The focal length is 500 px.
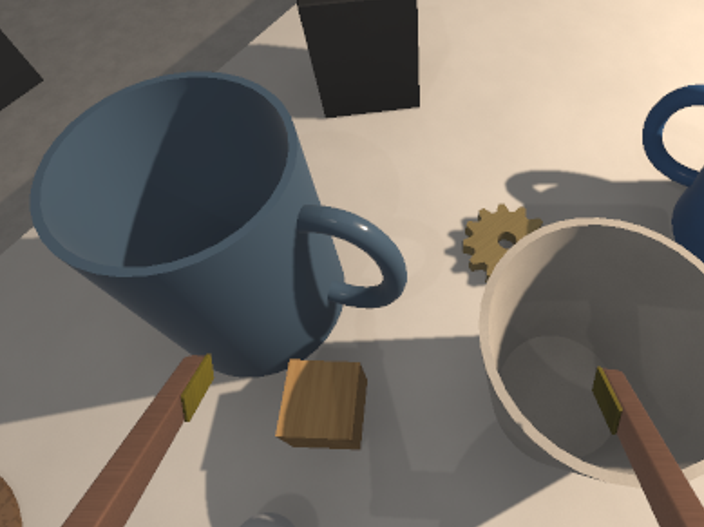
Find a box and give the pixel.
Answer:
(361, 28)

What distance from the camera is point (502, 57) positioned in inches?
12.88

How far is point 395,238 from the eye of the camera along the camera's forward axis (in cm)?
27.4

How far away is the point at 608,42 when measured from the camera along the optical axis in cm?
32.1

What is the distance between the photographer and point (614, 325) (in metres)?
0.203

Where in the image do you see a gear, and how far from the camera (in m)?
(493, 234), 0.256 m

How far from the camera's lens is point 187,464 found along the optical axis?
0.238 meters

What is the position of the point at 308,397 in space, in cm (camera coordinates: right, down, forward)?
(-1.5, 5.3, 21.2)

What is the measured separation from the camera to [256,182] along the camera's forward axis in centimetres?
24.7

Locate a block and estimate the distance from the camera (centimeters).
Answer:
[323, 404], 21.0 centimeters

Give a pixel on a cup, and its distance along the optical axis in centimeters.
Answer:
(621,323), 19.9 centimeters

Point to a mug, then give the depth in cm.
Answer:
(189, 196), 24.4 cm

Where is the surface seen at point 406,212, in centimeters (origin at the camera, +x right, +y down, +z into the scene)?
(3.3, -3.0, 28.0)

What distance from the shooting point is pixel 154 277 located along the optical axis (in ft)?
0.505

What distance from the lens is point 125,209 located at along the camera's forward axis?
0.218 meters
